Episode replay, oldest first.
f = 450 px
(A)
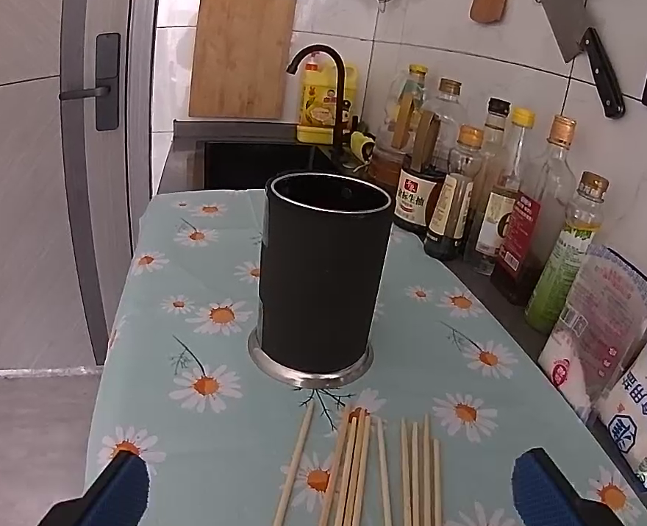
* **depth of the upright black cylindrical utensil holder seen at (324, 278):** 14 in
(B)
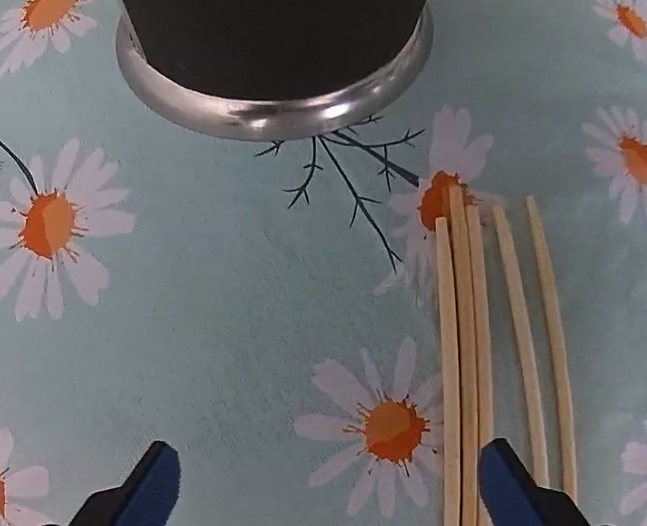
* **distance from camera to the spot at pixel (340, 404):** 5 in
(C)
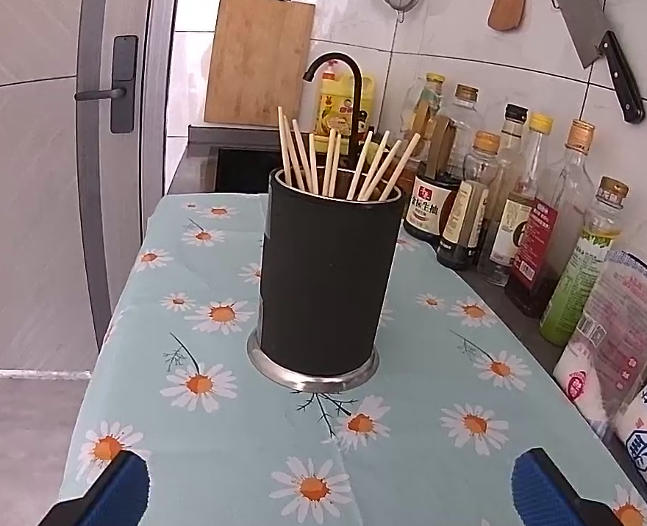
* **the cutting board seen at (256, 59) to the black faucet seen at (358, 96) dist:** 11 in
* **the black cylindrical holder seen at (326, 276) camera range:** 13 in
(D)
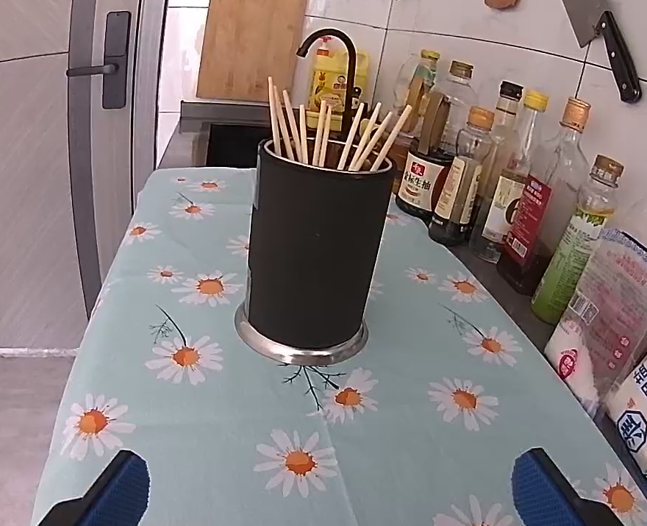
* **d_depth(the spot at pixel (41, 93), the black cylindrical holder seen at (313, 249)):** 28 in
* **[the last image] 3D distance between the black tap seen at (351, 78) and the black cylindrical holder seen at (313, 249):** 34 in
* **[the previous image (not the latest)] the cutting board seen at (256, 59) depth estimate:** 44 in
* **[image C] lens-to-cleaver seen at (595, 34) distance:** 18 in
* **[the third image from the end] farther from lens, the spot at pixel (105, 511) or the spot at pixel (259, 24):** the spot at pixel (259, 24)
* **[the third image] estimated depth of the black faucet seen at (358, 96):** 43 in
